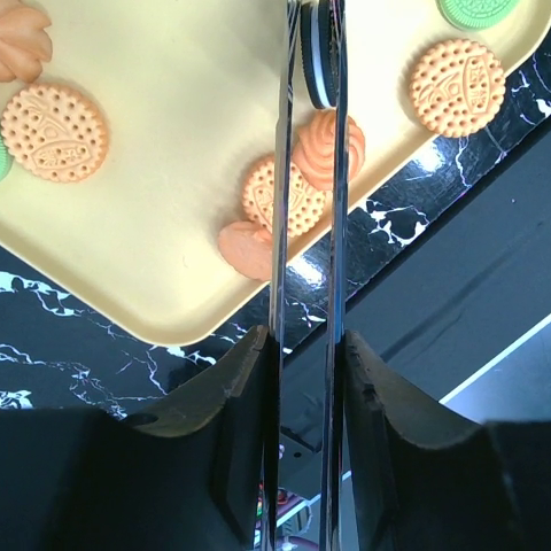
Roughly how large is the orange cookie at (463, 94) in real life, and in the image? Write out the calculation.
True span: about 4.8 cm
Edge pixels: (424, 55), (490, 121)
Span in pixels = sqrt((490 - 424)^2 + (121 - 55)^2) = 93 px
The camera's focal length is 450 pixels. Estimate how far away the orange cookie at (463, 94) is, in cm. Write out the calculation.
Distance from the camera = focal length * true span / span in pixels = 450 * 4.8 / 93 = 23.2 cm
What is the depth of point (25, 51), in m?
0.204
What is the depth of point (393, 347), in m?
0.328
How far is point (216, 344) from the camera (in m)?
0.310
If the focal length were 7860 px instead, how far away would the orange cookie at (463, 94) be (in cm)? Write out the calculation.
Distance from the camera = focal length * true span / span in pixels = 7860 * 4.8 / 93 = 405.7 cm
